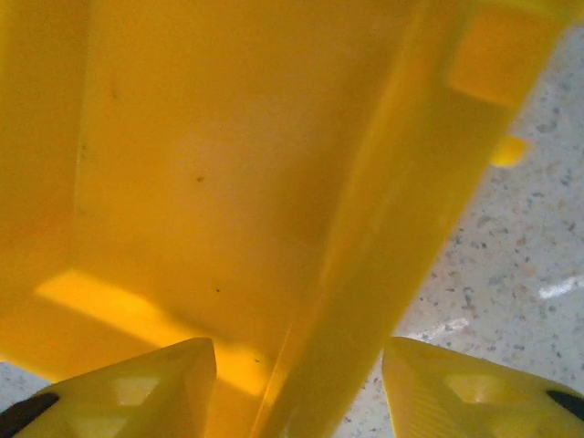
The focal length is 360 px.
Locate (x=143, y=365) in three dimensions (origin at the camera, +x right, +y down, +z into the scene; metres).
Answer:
(-0.031, 0.030, 0.074)

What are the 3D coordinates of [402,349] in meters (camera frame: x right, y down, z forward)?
(0.025, 0.029, 0.081)

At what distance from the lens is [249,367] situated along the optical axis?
0.148 m

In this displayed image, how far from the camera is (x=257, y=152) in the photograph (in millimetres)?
117

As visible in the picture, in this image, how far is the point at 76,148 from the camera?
0.427 ft

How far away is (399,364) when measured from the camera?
82mm

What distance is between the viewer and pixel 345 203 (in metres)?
0.116

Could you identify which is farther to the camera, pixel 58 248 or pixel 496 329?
pixel 58 248

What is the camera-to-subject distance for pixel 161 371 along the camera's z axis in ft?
0.233

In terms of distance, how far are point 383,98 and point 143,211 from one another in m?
0.096

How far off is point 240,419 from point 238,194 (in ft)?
0.280

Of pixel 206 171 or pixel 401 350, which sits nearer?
pixel 401 350

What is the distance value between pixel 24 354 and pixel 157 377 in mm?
86

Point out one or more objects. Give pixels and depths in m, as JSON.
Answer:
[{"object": "yellow bin", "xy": [210, 182], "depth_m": 0.125}]

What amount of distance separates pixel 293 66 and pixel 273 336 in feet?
0.325

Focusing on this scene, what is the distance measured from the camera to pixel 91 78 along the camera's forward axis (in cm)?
12.1

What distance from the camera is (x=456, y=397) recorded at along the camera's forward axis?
0.061 m

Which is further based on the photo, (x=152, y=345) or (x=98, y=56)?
(x=152, y=345)
